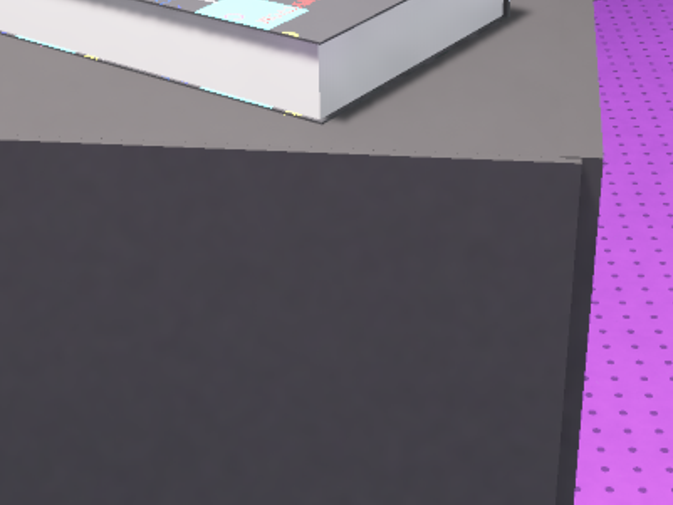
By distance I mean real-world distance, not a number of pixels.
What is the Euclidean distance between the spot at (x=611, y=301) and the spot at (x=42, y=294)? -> 2506 mm.
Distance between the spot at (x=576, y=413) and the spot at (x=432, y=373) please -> 54 mm.
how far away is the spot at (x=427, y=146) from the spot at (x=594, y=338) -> 2389 mm.
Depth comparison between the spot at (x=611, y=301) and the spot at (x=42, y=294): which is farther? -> The spot at (x=611, y=301).
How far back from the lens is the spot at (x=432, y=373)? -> 494 mm.
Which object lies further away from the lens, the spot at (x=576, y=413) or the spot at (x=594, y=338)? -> The spot at (x=594, y=338).
